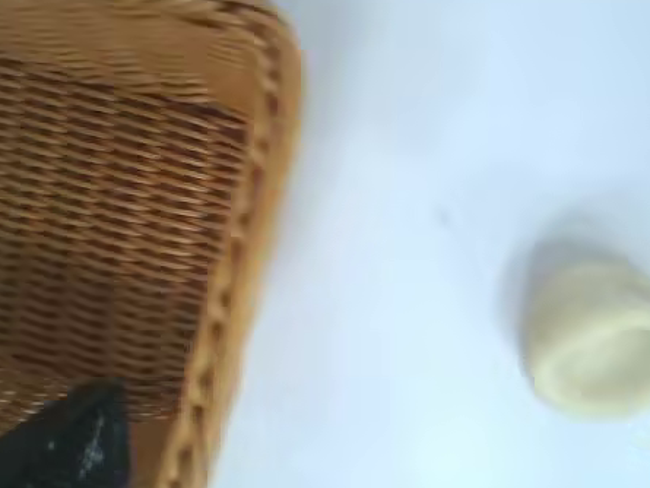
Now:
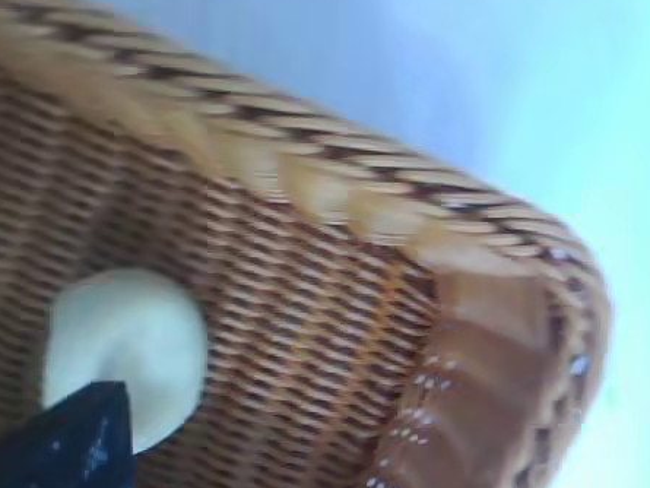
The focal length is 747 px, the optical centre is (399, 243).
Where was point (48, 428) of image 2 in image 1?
on the gripper
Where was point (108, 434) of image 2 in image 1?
on the gripper
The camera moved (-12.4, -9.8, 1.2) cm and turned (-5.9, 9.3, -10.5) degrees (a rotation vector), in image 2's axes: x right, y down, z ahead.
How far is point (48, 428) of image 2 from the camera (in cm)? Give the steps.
In image 1: it moves with the camera, so can't triangulate
Estimated depth ≈ 9.8 cm
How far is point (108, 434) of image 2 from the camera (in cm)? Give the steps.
In image 1: it moves with the camera, so can't triangulate
Estimated depth ≈ 11.1 cm
